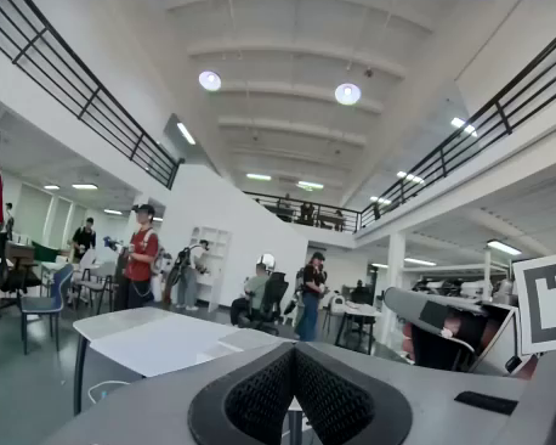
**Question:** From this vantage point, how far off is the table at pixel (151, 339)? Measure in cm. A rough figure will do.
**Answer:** 63 cm from the camera.

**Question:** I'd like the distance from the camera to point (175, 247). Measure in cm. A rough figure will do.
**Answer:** I'd estimate 403 cm.

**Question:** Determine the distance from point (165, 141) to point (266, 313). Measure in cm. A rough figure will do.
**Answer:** That's roughly 645 cm.

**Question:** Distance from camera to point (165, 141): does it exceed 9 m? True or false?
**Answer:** False.

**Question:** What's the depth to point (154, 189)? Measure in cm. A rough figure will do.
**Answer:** That's 399 cm.

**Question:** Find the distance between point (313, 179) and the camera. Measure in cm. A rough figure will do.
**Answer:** 801 cm or so.

